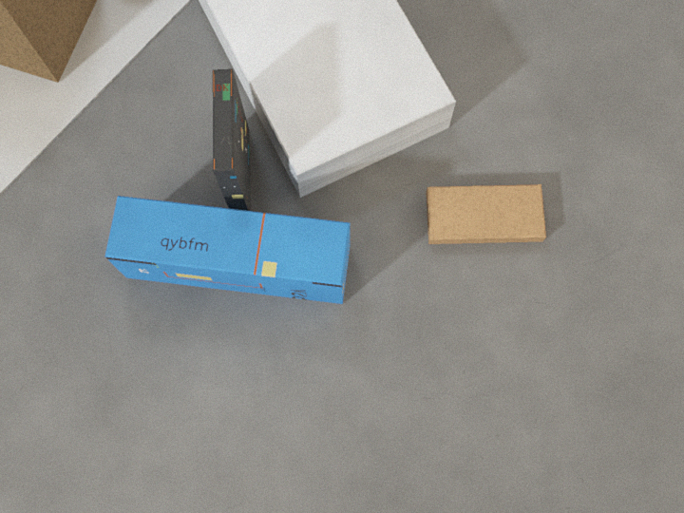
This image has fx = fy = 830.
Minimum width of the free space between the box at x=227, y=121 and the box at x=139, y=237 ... 7 mm
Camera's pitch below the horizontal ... 74°
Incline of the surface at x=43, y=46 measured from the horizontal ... 90°
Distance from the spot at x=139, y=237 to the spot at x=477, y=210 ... 164 mm
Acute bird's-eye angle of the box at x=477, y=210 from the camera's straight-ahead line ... 90°
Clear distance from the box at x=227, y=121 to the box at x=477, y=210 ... 89 mm
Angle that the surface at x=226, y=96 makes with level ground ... 3°
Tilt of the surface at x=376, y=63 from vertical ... 90°
